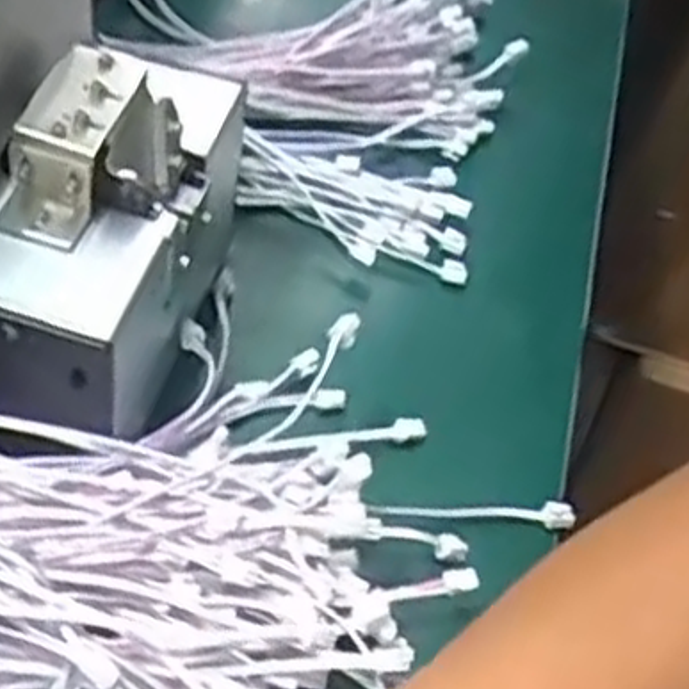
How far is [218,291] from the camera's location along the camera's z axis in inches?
17.58

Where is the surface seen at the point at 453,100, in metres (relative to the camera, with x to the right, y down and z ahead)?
(0.045, -0.103, 0.524)

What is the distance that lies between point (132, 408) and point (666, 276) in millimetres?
545

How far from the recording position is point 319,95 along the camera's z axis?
19.86 inches

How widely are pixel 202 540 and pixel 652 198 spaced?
0.554 m

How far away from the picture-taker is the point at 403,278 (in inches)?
18.49

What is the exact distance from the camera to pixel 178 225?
366 mm

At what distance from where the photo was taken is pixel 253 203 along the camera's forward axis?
0.476 metres

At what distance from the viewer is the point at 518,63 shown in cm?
54.1

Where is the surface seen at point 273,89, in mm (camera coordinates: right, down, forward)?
(-30, -103, 494)

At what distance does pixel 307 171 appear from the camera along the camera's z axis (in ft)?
1.582

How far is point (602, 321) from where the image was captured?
901 millimetres

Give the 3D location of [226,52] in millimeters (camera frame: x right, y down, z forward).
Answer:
(-52, -126, 525)

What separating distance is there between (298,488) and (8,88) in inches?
5.86

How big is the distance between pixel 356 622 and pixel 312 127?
226mm

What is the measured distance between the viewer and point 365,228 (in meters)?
0.474

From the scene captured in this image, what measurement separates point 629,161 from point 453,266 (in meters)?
0.361
